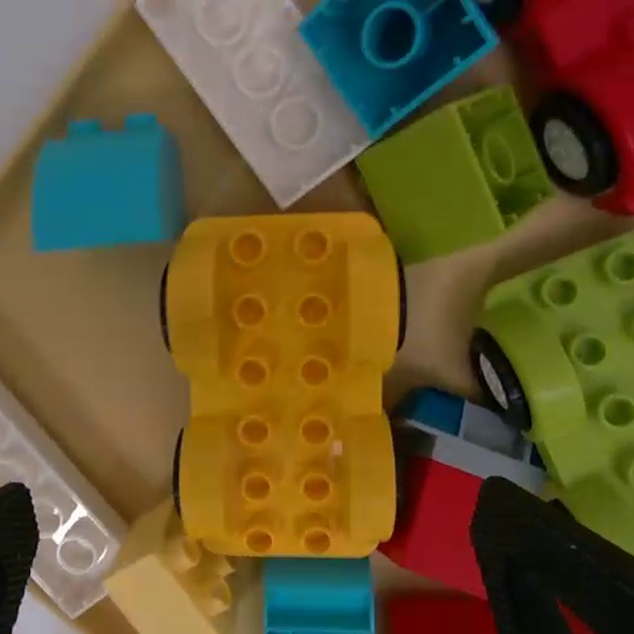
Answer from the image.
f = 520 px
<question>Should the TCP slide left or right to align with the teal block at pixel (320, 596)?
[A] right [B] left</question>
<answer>A</answer>
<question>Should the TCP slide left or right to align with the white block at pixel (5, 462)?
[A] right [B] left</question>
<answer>B</answer>
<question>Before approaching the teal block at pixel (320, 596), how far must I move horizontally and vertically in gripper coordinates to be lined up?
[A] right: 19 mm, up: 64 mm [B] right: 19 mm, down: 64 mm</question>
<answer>B</answer>
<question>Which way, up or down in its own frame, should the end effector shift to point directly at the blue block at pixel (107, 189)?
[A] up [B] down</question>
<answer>A</answer>
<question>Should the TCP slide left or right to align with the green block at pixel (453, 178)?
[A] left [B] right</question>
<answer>B</answer>
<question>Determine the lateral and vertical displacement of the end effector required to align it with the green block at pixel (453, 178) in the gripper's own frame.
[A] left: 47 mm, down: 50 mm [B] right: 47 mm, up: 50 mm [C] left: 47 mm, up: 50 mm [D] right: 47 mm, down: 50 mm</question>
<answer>B</answer>
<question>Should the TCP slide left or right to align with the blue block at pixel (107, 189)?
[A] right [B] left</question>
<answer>B</answer>
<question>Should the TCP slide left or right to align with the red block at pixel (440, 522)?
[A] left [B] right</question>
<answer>B</answer>
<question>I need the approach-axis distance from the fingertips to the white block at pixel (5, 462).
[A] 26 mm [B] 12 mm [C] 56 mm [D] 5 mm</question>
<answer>C</answer>
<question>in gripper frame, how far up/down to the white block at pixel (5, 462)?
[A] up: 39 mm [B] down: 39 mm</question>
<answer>B</answer>
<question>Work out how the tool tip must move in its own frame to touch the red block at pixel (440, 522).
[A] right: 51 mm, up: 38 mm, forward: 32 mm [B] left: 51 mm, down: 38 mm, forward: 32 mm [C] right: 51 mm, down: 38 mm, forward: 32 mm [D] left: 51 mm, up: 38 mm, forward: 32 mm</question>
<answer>C</answer>
